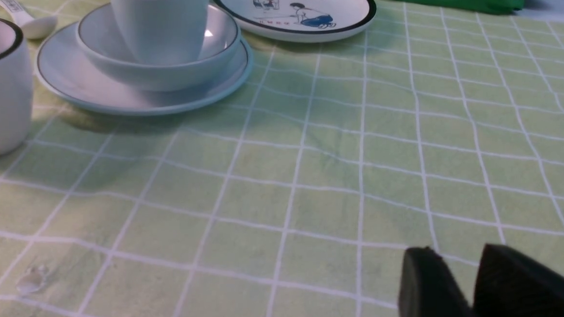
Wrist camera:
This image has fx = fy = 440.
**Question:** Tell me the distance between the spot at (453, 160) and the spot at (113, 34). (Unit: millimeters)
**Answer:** Approx. 302 millimeters.

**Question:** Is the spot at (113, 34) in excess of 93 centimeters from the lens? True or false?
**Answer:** False.

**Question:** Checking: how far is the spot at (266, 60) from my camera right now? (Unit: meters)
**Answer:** Approx. 0.443 meters.

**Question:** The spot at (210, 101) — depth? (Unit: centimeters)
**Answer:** Approx. 35.1 centimeters.

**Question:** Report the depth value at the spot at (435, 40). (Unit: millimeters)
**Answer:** Approx. 514 millimeters.

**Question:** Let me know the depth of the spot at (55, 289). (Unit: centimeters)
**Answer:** Approx. 23.9 centimeters.

